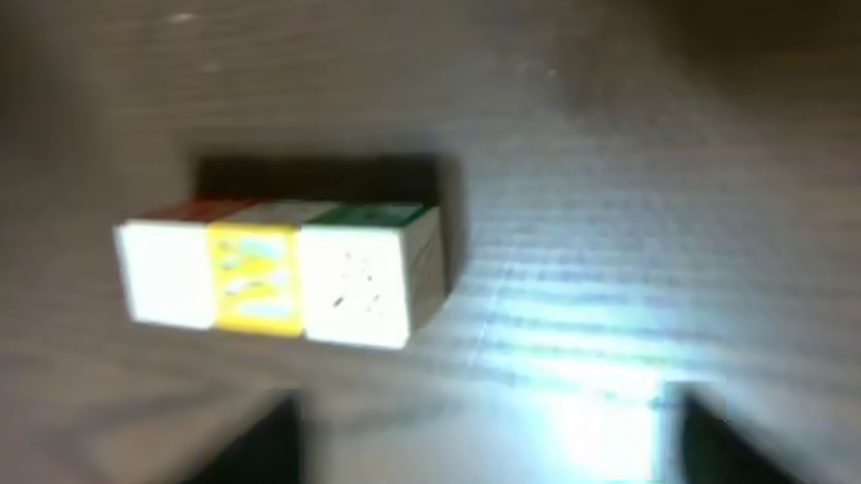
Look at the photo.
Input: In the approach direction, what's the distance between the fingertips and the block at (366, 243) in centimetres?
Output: The block at (366, 243): 6.3 cm.
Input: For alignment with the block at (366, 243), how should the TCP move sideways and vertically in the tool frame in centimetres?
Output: Move the gripper 2.8 cm to the left and 0.1 cm up.
